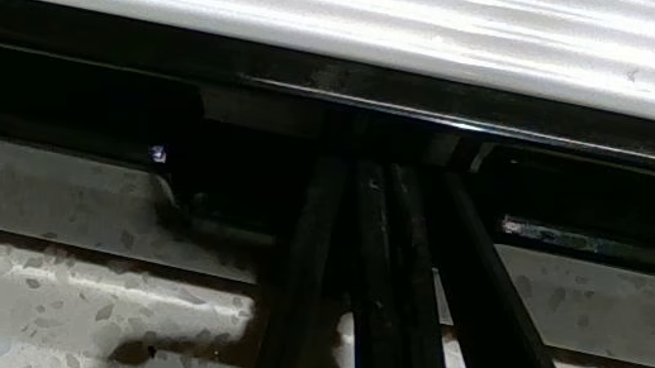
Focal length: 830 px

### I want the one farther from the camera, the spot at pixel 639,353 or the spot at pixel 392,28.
spot at pixel 639,353

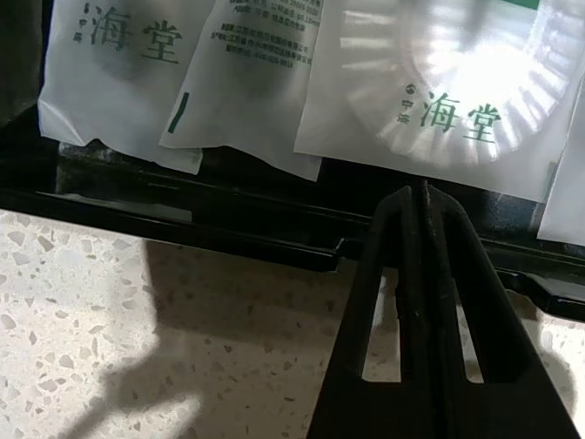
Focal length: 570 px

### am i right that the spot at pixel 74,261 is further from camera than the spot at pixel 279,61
Yes.

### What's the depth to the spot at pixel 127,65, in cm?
14.4

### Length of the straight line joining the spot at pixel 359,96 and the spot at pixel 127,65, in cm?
5.7

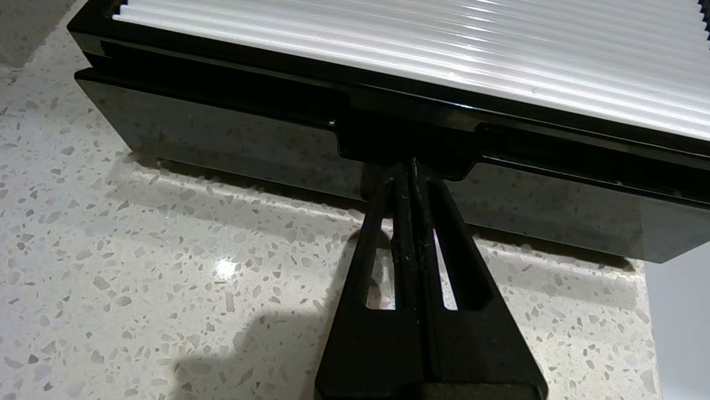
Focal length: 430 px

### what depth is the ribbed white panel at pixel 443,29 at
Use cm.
13.7

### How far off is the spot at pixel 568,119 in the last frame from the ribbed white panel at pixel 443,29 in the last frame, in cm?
4.9

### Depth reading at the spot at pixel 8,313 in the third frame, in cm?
15.4

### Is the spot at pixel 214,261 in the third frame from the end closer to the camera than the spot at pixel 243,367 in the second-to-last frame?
Yes.

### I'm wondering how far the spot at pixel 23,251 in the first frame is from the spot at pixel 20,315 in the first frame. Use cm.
1.3

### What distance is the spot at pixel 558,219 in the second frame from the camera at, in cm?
13.3

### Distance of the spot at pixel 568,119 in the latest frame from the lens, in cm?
12.0

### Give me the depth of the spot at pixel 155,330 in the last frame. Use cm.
15.3

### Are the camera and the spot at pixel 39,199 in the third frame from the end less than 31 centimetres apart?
Yes.

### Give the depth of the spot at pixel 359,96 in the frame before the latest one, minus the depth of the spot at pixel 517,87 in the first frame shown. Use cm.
2.7

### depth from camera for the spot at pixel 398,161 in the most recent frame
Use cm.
13.4

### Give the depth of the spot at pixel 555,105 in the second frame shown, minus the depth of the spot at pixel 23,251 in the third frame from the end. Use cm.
-3.2

